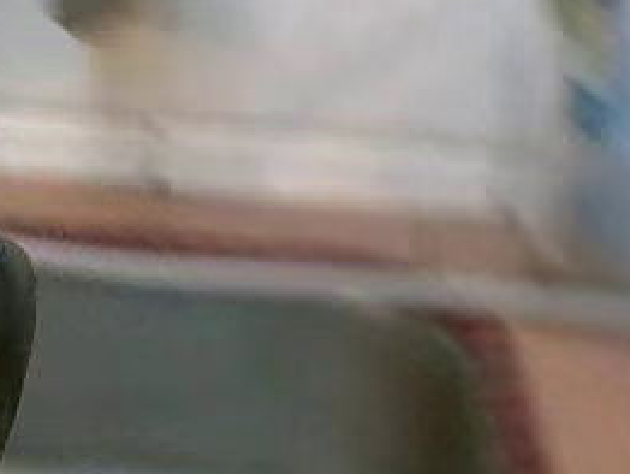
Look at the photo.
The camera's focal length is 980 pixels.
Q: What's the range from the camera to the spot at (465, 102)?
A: It's roughly 0.509 metres from the lens.
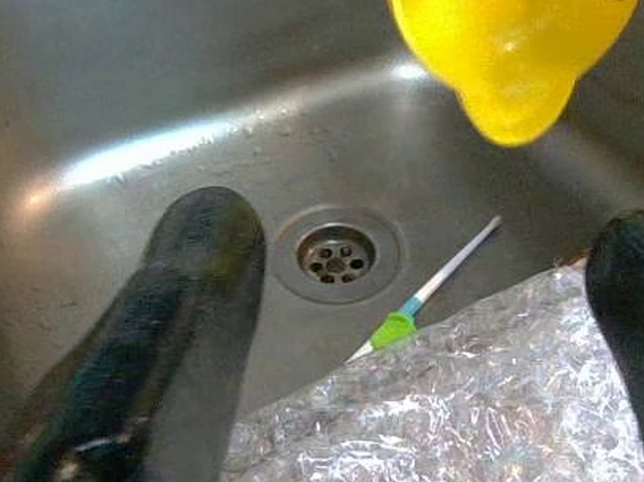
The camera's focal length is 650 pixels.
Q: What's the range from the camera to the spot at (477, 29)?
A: It's roughly 0.273 metres from the lens.
